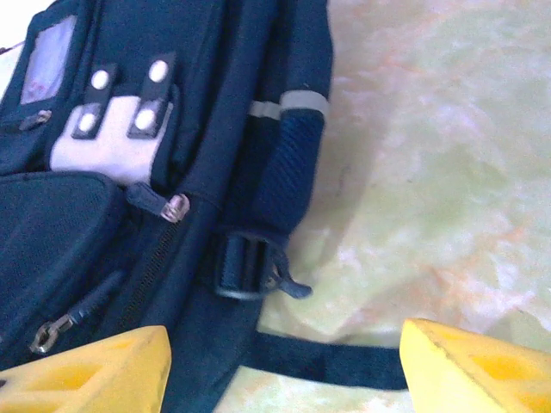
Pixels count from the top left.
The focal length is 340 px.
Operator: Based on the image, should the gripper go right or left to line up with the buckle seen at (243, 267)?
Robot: left
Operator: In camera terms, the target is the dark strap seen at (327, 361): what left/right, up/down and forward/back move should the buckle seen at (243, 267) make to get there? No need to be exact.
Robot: right: 5 cm, down: 7 cm, forward: 4 cm
